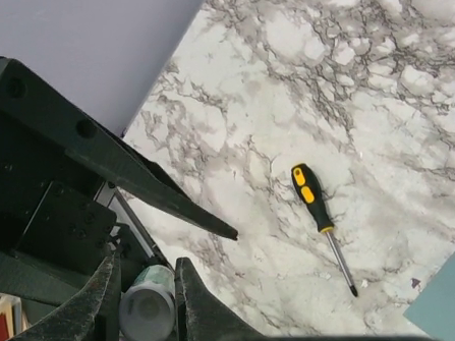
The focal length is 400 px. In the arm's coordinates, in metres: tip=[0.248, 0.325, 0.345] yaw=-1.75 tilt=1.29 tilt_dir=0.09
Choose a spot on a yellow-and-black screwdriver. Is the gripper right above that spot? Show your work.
Yellow-and-black screwdriver: at (320, 211)
Going straight down, the gripper lands at: (404, 308)
Offset right in the picture ≈ -0.061 m
Offset up in the picture ≈ 0.108 m
Picture right, in the arm's axes = (cos(yaw), sin(yaw)) = (cos(-1.75), sin(-1.75)) = (-0.178, -0.984)
Picture up, in the arm's axes = (-sin(yaw), cos(yaw)) = (0.984, -0.178)
Move = offset right × picture right + offset up × picture up = -0.061 × (-0.178, -0.984) + 0.108 × (0.984, -0.178) = (0.117, 0.041) m
Goal = tip + move = (0.248, 0.325) + (0.117, 0.041) = (0.365, 0.366) m
Distance to move = √(0.117² + 0.041²) = 0.124 m
Lined up (within 0.02 m)? 0.124 ≥ 0.02, so no
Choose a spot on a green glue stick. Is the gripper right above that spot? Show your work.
Green glue stick: at (147, 310)
Going straight down, the gripper lands at: (404, 308)
Offset right in the picture ≈ 0.007 m, ignoring height (the point only appears left of the landing spot because of the viewpoint)
Offset up in the picture ≈ -0.018 m
Picture right, in the arm's axes = (cos(yaw), sin(yaw)) = (cos(-1.75), sin(-1.75)) = (-0.178, -0.984)
Picture up, in the arm's axes = (-sin(yaw), cos(yaw)) = (0.984, -0.178)
Move = offset right × picture right + offset up × picture up = 0.007 × (-0.178, -0.984) + (-0.018) × (0.984, -0.178) = (-0.019, -0.004) m
Goal = tip + move = (0.248, 0.325) + (-0.019, -0.004) = (0.229, 0.321) m
Distance to move = √((-0.019)² + (-0.004)²) = 0.019 m
Lined up (within 0.02 m)? 0.019 < 0.02, so yes
